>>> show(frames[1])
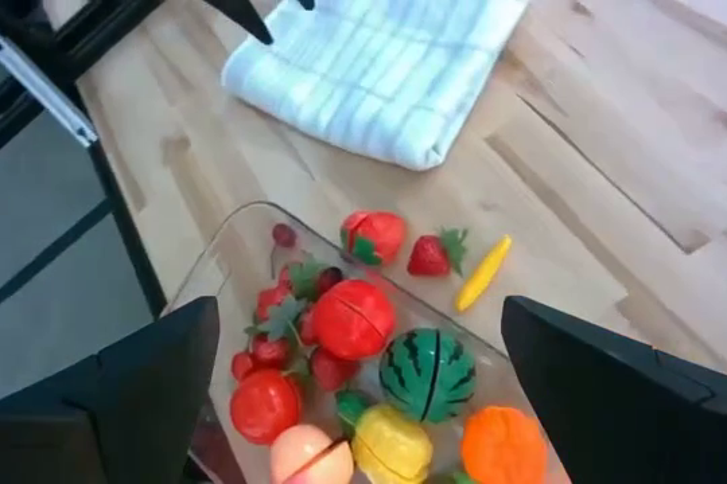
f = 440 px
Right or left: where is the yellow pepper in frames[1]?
right

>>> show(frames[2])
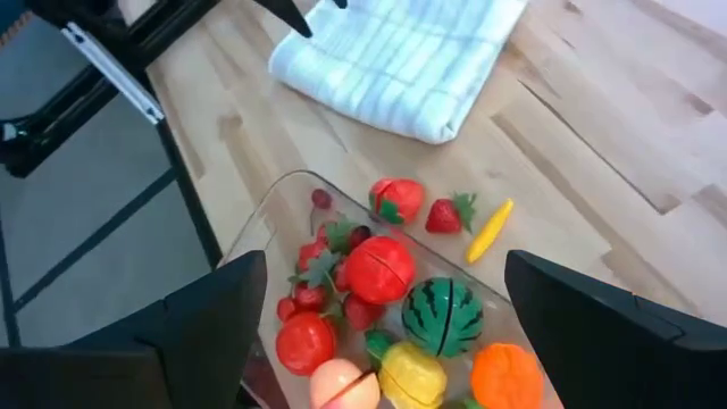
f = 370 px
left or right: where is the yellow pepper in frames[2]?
right

